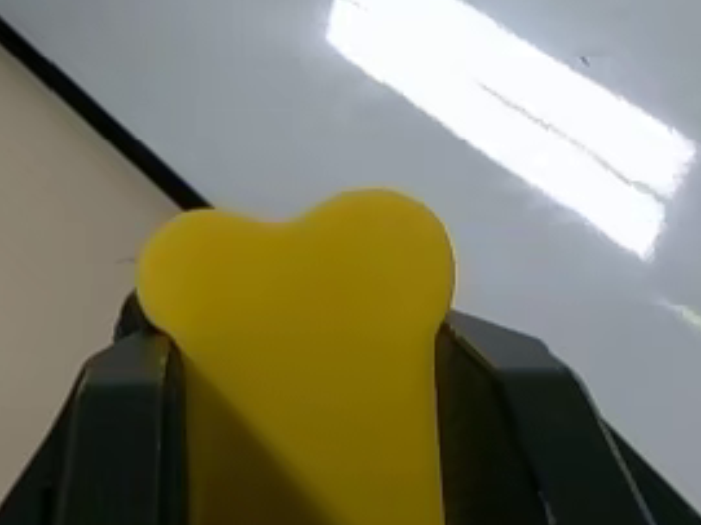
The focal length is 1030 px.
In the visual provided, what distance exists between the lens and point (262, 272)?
0.096 m

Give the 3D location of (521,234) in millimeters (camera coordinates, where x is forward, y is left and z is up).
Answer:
(191, -30, 5)

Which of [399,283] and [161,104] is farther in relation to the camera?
[161,104]

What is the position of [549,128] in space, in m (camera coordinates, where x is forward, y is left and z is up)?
(0.193, -0.036, 0.025)

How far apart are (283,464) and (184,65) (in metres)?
0.146

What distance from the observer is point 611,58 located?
0.192 meters

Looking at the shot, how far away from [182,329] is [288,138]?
0.120 metres

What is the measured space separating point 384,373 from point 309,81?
12.5cm

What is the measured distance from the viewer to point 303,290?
0.096 meters

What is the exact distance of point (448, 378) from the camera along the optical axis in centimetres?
9.3

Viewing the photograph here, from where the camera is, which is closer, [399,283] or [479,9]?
[399,283]

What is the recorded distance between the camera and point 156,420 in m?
0.076

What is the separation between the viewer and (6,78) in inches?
9.32

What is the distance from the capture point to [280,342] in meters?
0.094

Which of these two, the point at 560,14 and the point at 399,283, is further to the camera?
the point at 560,14

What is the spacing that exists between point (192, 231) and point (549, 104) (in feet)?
0.369

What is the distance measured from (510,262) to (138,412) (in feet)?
0.403

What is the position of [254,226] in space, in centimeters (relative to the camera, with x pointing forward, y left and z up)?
(9.8, 0.9, 0.3)

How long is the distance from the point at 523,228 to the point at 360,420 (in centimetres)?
10.5

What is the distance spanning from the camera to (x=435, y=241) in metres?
0.100

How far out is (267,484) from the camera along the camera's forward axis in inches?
3.57
